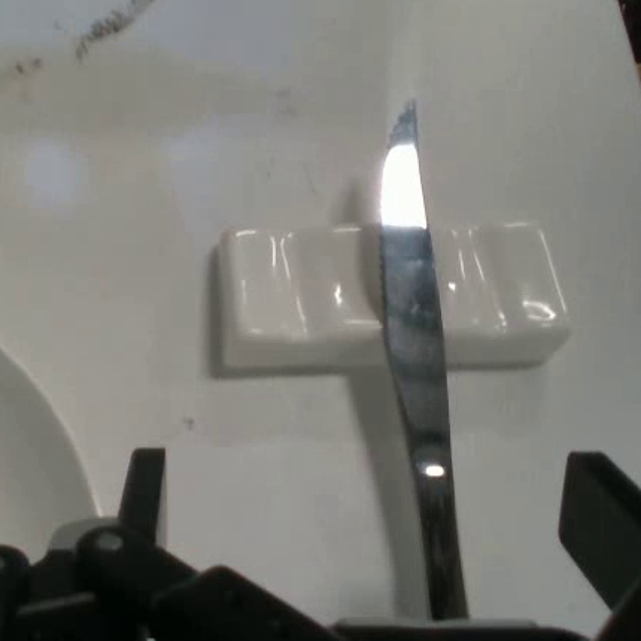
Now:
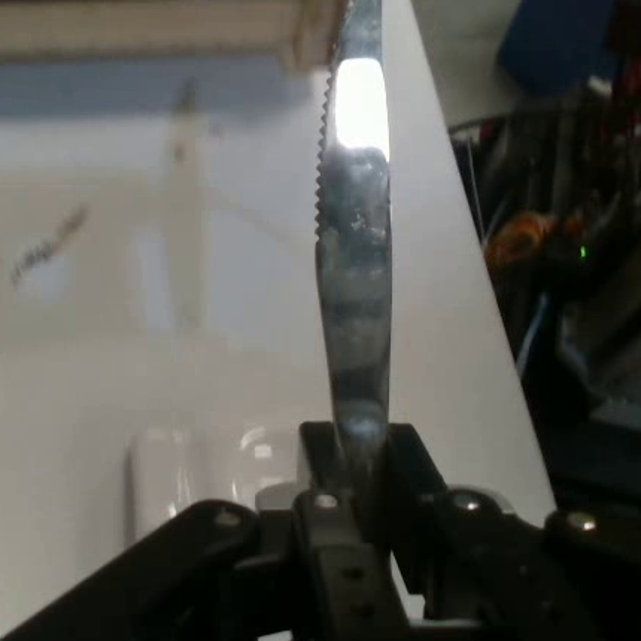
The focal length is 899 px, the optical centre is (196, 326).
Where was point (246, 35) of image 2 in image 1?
out of view
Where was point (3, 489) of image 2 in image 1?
[68, 290]
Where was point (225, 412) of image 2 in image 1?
[327, 219]
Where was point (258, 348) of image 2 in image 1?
[367, 148]
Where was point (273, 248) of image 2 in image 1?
[386, 34]
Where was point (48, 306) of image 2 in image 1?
[119, 86]
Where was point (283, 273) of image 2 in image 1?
[398, 64]
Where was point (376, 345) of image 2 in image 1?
moved
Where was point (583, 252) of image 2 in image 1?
out of view
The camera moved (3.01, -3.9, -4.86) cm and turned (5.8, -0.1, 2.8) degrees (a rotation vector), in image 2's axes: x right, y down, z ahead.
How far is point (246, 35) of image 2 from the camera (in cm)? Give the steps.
In image 1: out of view, so can't triangulate
Depth by eye ~ 37.6 cm
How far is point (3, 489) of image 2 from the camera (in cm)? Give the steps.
In image 1: (68, 290)
Lens distortion: small
Corrected for the turn = (68, 290) rotated by (-5.8, 0.1, -2.8) degrees = (70, 387)
Parallax in y = 387 - 489 = -102 px
Pixels from centre = 387 - 326 = 61 px
Depth = (focal length * move down - pixels from centre * move ahead) / parallax = (899 * (-3.9) - 61 * (-4.86)) / (-102) = (-3506.1 - (-296.46)) / (-102) = -3209.64 / (-102) = 31.5 cm
